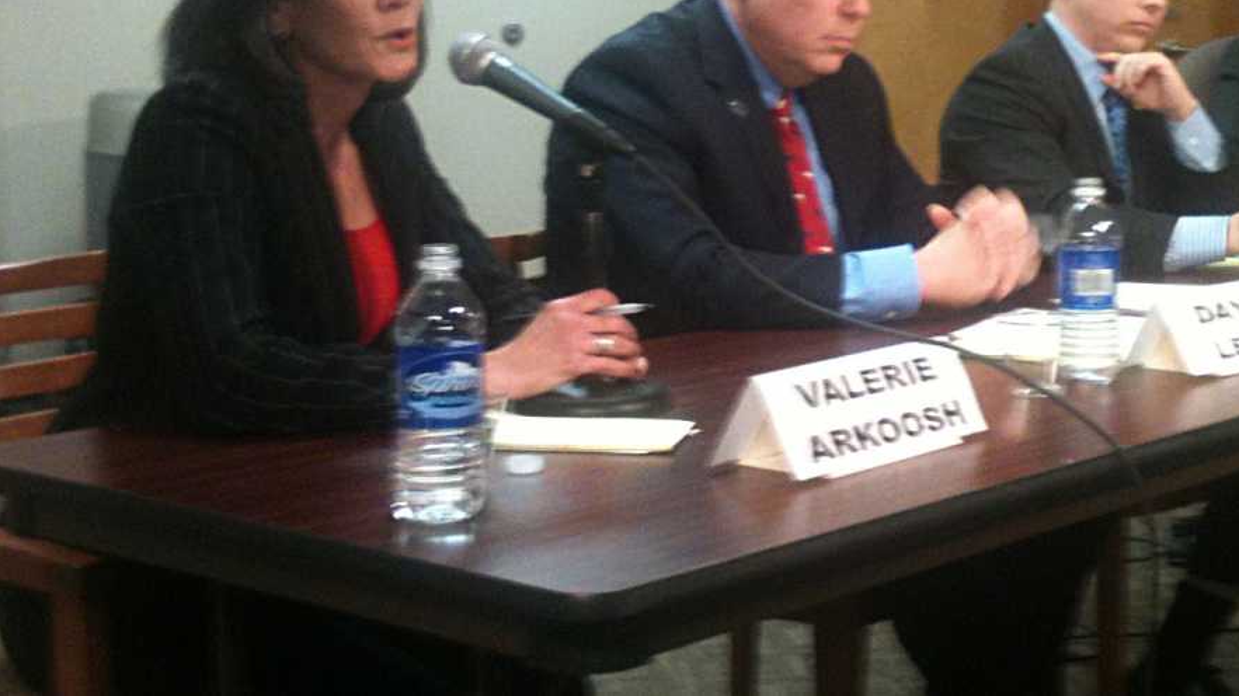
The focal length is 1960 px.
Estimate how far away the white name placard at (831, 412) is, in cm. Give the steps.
Edges: (709, 462), (979, 403)
Real size parallel to the image plane ~ 21.7 cm
Size in pixels = sqrt((979 - 709)**2 + (462 - 403)**2) = 276 px
Depth = focal length * real size / size in pixels = 1960 * 21.7 / 276 = 154.1 cm
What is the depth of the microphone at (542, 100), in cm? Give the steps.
Edges: (447, 62), (631, 146)
Real size parallel to the image plane ~ 17.3 cm
Size in pixels = sqrt((631 - 447)**2 + (146 - 62)**2) = 202 px
Depth = focal length * real size / size in pixels = 1960 * 17.3 / 202 = 167.9 cm
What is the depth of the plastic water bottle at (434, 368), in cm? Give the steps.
Edges: (441, 243), (439, 526)
Real size parallel to the image plane ~ 20.4 cm
Size in pixels = sqrt((441 - 439)**2 + (526 - 243)**2) = 283 px
Depth = focal length * real size / size in pixels = 1960 * 20.4 / 283 = 141.3 cm
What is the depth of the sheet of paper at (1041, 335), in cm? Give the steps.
Edges: (946, 335), (1141, 335)
Real size parallel to the image plane ~ 21.0 cm
Size in pixels = 1141 - 946 = 195 px
Depth = focal length * real size / size in pixels = 1960 * 21.0 / 195 = 211.1 cm
